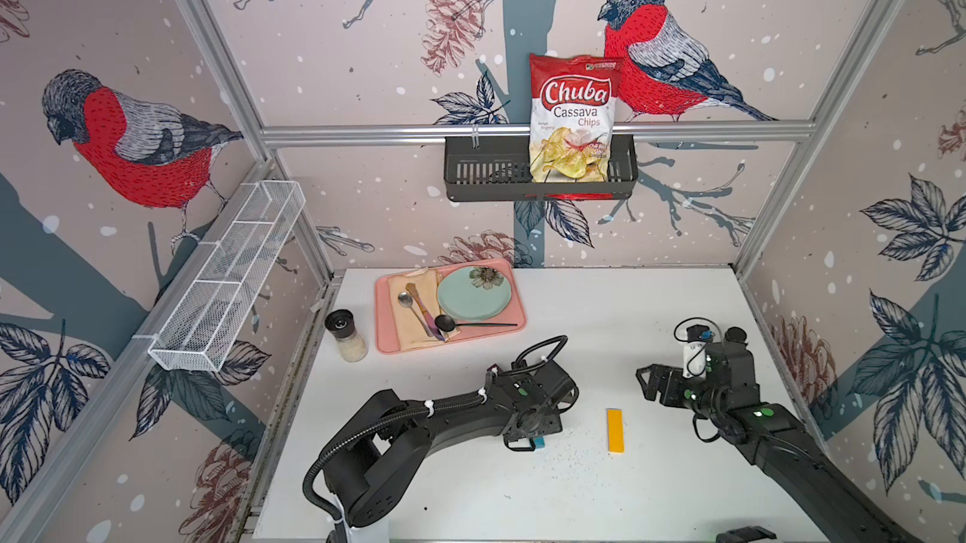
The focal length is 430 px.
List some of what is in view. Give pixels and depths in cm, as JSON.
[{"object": "orange long block", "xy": [616, 421], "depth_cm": 94.3}, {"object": "white wire mesh shelf", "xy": [196, 331], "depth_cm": 70.9}, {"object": "pink tray", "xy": [513, 315], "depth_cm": 112.2}, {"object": "silver spoon", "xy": [404, 299], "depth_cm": 114.2}, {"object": "white spice jar black lid", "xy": [351, 344], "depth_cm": 101.2}, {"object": "Chuba cassava chips bag", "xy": [573, 96], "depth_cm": 83.9}]
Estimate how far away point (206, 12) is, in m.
0.760
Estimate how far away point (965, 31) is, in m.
0.645
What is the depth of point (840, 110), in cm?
89.4
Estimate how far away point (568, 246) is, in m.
1.222
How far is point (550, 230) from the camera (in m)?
1.192
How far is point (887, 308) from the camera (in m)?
0.794
